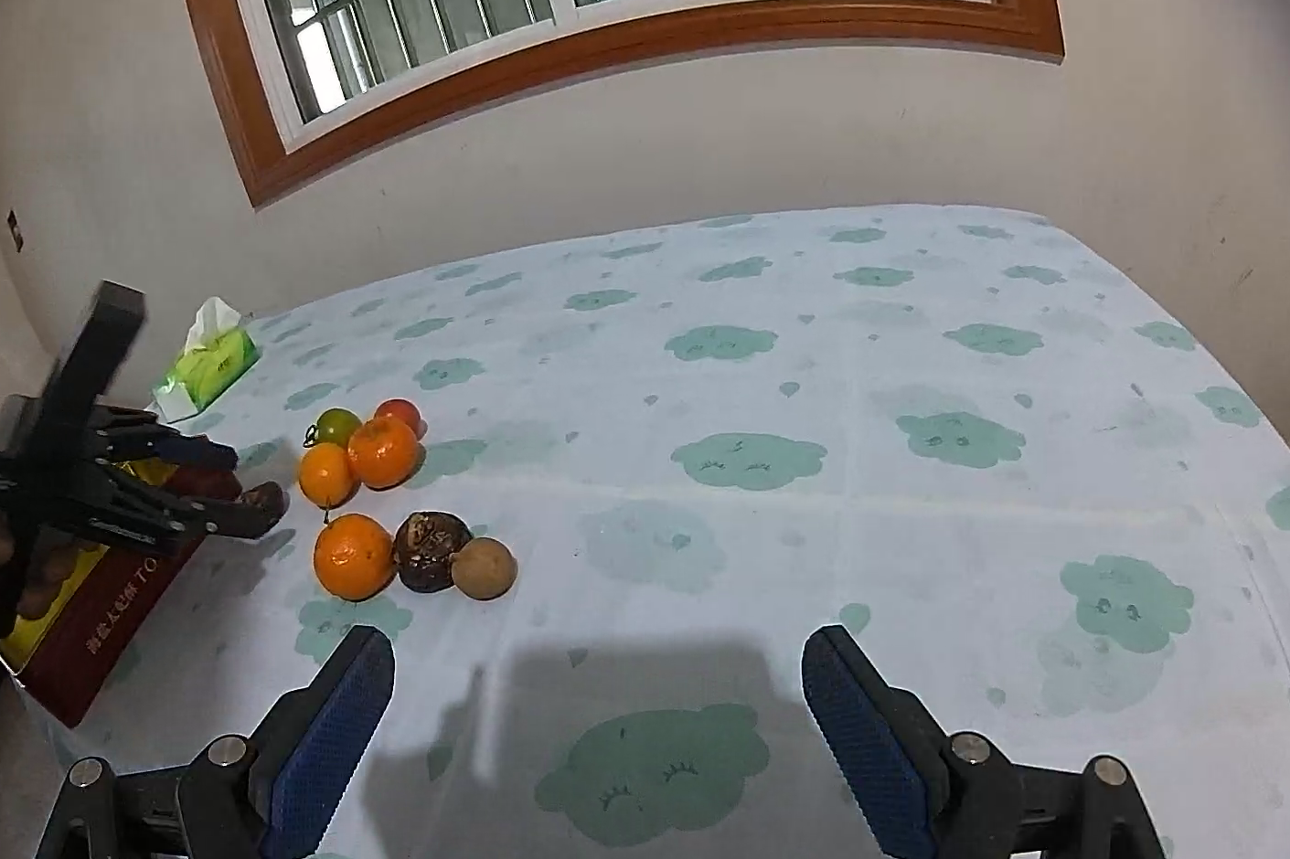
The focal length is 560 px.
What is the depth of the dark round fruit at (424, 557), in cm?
24.6
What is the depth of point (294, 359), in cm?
59.6
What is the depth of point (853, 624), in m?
0.175
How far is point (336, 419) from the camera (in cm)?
34.3
